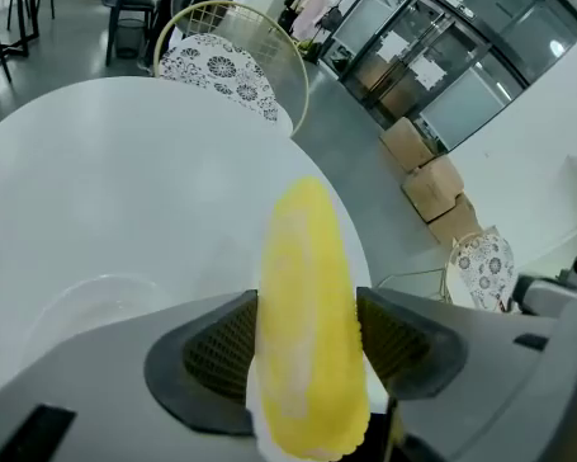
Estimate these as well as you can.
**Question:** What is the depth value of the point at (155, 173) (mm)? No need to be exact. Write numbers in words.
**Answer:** one hundred seventy millimetres

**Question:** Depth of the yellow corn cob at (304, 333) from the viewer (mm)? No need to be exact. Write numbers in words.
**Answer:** eighty-six millimetres

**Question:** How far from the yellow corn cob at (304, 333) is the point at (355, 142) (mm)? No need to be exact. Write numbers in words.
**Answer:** two thousand six hundred millimetres

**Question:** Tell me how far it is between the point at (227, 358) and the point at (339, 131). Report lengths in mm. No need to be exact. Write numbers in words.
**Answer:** two thousand five hundred forty millimetres

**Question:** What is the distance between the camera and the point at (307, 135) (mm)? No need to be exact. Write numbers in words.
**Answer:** one thousand seven hundred seventy-three millimetres

